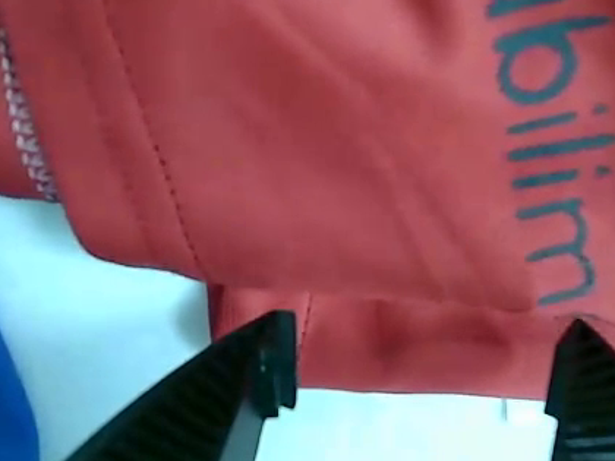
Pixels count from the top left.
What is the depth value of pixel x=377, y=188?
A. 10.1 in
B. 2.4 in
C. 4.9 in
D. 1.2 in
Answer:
C
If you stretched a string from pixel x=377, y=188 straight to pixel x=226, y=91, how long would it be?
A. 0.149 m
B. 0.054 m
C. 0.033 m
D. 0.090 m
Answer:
C
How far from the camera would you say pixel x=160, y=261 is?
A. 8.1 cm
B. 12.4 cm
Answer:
B
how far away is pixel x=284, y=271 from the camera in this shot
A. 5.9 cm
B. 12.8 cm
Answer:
B
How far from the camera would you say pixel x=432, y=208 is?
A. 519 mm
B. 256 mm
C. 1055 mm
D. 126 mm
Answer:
D
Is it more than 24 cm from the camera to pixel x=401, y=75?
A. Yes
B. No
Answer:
B
